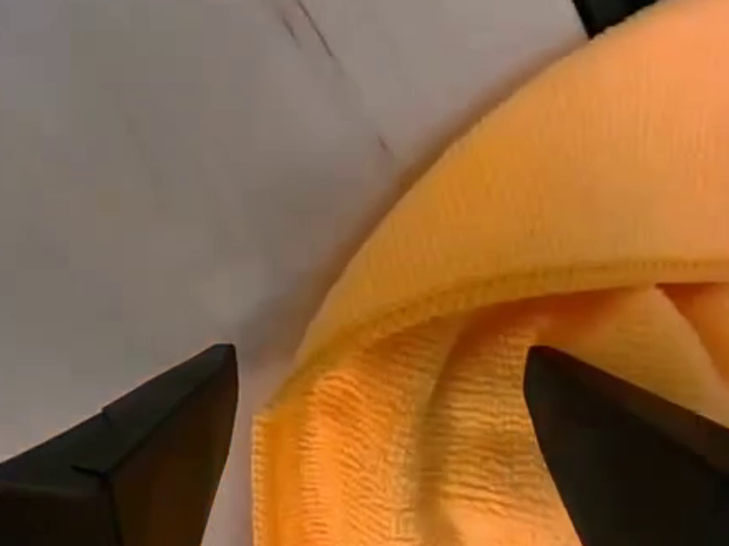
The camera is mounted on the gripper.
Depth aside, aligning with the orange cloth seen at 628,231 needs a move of 4.2 cm to the right and 3.1 cm up.
